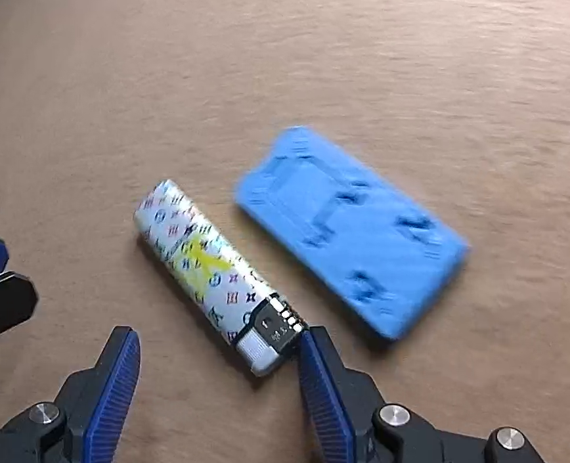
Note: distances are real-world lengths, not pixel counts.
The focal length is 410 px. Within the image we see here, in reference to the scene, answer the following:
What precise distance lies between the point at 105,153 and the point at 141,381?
0.361 ft

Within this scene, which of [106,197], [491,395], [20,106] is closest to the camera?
[491,395]

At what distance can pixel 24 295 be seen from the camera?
13.0 centimetres

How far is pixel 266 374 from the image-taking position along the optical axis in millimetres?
123

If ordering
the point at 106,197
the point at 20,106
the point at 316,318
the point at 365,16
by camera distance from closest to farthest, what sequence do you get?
1. the point at 316,318
2. the point at 365,16
3. the point at 106,197
4. the point at 20,106

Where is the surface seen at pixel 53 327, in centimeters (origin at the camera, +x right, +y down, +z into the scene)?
(-10.7, 4.6, 16.4)

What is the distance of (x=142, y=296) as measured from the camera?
152 millimetres

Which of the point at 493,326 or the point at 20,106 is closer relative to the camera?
the point at 493,326

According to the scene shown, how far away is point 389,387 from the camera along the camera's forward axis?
0.116m

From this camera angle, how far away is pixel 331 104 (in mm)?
148

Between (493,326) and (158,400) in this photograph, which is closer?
(493,326)

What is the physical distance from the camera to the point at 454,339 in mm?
113

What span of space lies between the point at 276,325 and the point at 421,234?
0.051 m

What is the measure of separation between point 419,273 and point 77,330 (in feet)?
0.466

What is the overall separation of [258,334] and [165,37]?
16.0cm

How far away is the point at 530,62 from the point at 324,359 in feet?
0.429

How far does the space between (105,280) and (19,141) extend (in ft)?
0.440

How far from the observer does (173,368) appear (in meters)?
0.140

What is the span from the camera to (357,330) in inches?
4.87

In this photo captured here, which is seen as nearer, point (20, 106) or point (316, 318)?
point (316, 318)

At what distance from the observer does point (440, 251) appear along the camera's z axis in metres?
0.111

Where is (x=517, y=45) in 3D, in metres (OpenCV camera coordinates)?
(0.094, -0.071, 0.128)

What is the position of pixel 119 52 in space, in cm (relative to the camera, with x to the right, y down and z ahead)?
(-9.1, -10.3, 20.1)
